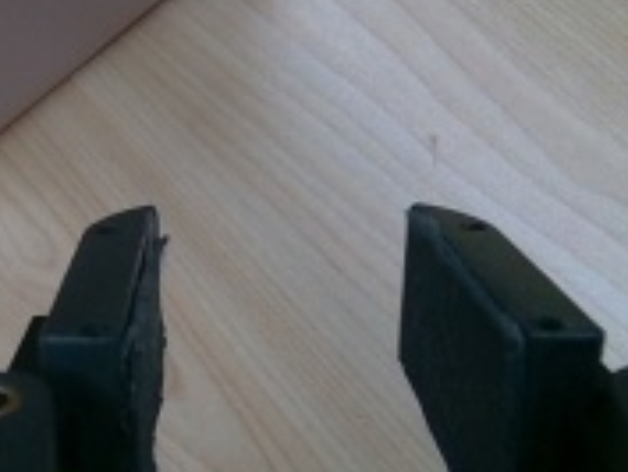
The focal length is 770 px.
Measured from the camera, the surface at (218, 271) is 217 mm away.
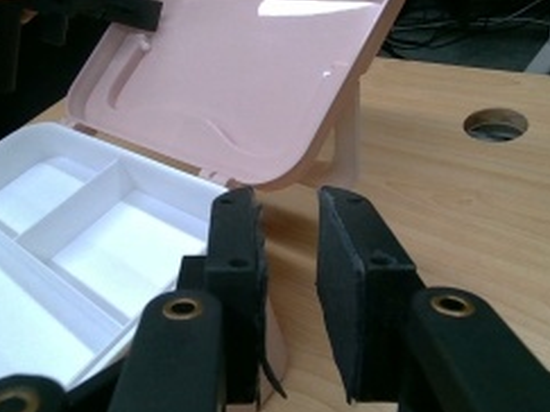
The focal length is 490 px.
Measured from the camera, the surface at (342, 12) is 293 mm away.
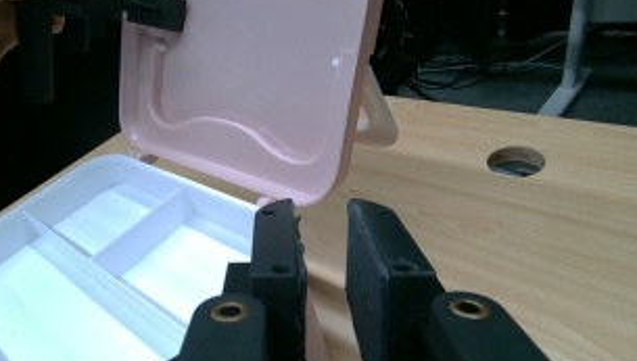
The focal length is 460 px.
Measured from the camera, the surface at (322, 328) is 335 mm away.
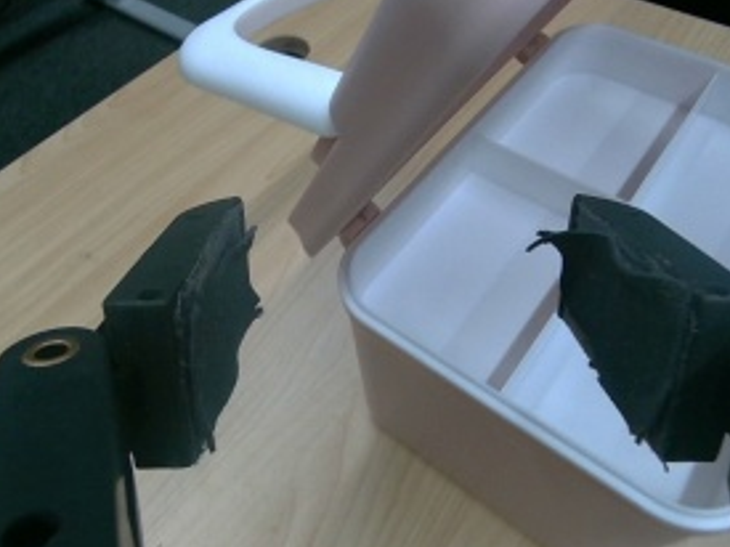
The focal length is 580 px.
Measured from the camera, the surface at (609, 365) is 93 mm away.
